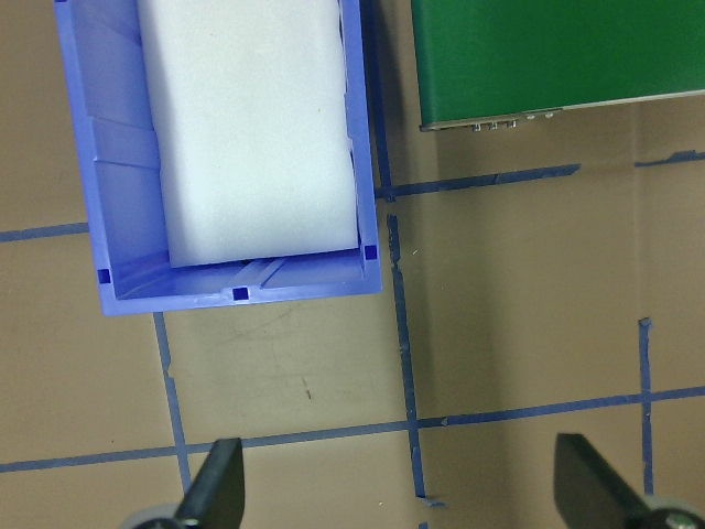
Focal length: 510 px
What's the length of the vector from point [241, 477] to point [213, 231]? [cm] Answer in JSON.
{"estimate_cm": 34.8}
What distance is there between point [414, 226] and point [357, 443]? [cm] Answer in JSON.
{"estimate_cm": 23.3}
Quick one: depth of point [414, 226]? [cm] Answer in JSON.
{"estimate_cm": 49.7}
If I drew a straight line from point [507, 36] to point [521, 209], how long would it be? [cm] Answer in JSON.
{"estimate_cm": 16.1}
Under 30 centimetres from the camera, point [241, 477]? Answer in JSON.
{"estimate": true}
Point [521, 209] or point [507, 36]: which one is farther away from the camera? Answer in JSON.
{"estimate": "point [521, 209]"}
